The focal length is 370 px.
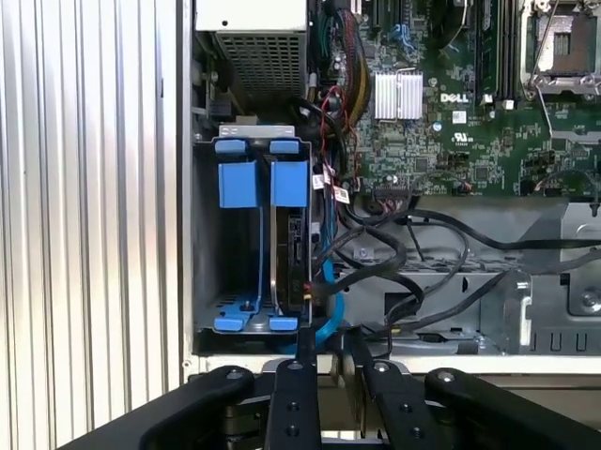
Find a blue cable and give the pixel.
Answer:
(338, 305)

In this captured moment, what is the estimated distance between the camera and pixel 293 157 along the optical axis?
0.725ft

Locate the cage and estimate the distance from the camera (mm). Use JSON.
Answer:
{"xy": [201, 234], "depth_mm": 242}

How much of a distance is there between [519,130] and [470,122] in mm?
49

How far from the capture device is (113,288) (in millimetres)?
375

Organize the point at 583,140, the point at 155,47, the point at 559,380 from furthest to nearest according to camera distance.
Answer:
the point at 155,47
the point at 583,140
the point at 559,380

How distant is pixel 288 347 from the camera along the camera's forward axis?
0.216 m

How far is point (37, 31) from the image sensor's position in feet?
1.201

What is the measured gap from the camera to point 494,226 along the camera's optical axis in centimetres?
36.8

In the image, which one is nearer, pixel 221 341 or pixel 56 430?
pixel 221 341

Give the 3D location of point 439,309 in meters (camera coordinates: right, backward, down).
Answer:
(0.105, -0.278, 0.060)

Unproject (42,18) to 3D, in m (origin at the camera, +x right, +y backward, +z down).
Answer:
(-0.255, -0.366, -0.211)

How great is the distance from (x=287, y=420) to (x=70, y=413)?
401 mm

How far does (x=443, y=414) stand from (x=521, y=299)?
153mm

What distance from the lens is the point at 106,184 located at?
0.371 meters

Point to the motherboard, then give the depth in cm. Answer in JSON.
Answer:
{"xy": [451, 122], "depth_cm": 35.2}

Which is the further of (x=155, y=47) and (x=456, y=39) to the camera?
(x=155, y=47)

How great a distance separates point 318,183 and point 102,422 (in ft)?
1.075

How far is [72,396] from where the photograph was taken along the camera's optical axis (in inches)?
14.75

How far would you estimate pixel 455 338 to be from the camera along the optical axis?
0.263 m

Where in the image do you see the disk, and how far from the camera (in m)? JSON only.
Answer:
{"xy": [294, 248], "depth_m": 0.225}
